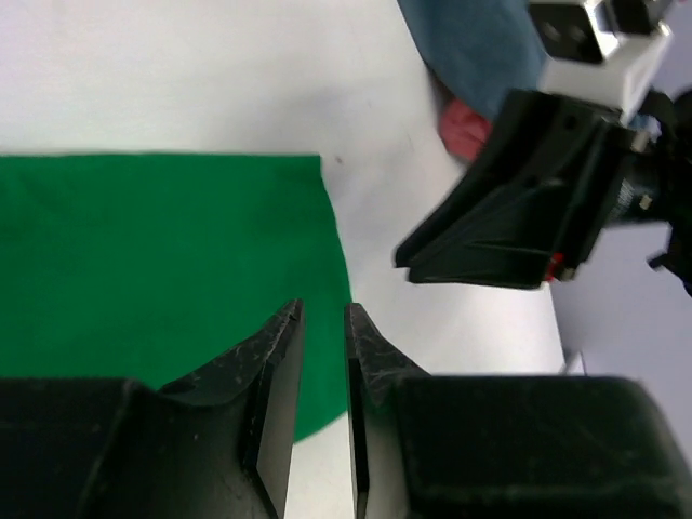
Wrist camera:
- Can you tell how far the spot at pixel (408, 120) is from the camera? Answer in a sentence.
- It's 17.5 in away.
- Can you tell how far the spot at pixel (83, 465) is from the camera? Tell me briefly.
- Around 1.2 in.
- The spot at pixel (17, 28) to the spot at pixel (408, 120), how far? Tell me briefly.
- 13.1 in
